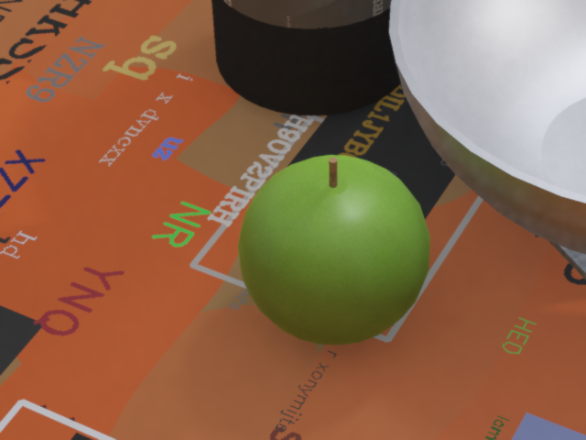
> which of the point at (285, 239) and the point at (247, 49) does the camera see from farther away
point at (247, 49)
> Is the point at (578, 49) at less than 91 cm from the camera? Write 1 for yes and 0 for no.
1
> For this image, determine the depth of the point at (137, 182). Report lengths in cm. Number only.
56.2
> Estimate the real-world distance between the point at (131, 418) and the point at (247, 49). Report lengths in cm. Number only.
15.2
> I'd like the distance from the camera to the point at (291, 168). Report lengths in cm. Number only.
49.0
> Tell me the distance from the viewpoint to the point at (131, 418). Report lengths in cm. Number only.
48.6
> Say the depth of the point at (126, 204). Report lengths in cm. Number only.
55.4
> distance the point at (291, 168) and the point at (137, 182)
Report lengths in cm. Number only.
9.0
